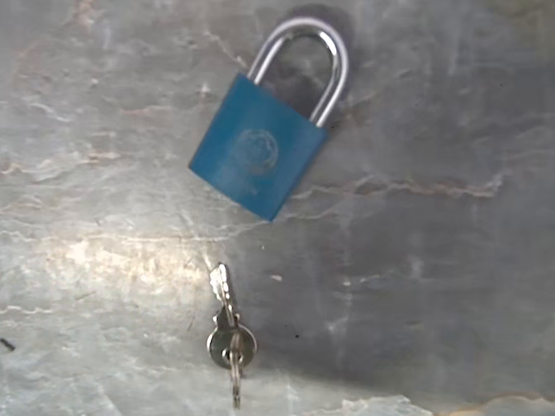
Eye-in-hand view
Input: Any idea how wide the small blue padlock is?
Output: 2.4cm or so.
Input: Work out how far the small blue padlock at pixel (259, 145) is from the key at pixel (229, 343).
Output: It comes to 5.7cm.
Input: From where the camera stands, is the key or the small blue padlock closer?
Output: The small blue padlock is nearer the lens.
